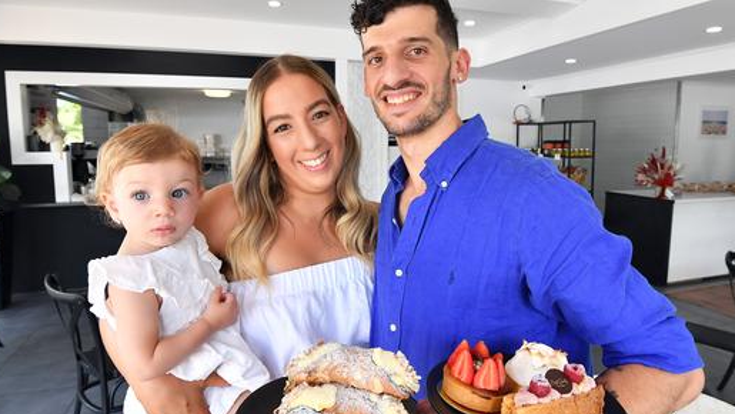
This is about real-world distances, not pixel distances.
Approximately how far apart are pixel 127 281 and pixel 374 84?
2.35ft

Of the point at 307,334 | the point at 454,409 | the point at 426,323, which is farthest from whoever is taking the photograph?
the point at 307,334

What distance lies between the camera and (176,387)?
1.14m

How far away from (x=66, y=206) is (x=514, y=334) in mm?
6472

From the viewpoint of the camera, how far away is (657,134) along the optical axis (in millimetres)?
9359

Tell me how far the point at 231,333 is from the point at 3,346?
14.7 feet

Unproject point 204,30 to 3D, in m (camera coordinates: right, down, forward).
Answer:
(-1.96, -2.12, 6.24)

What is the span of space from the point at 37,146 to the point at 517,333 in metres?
6.71

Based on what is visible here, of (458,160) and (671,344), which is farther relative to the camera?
(458,160)

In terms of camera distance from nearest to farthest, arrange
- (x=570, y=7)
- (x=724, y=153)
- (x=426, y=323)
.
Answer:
(x=426, y=323) < (x=570, y=7) < (x=724, y=153)

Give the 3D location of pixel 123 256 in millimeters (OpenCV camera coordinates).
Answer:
(-562, 114, 1175)

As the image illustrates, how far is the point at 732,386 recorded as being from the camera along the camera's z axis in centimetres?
362

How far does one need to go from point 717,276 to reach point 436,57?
22.9 ft

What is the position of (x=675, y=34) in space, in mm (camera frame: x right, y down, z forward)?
(3286, -1829, 5415)

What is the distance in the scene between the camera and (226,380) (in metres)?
1.20

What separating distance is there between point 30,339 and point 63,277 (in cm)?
172

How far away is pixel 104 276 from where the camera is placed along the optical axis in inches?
44.3

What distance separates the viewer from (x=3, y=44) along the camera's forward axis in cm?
597

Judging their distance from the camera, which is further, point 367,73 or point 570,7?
point 570,7

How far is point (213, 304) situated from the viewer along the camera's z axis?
122 cm

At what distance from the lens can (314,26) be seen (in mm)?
6683

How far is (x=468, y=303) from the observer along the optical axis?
1.05 metres

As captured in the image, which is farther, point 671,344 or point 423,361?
point 423,361
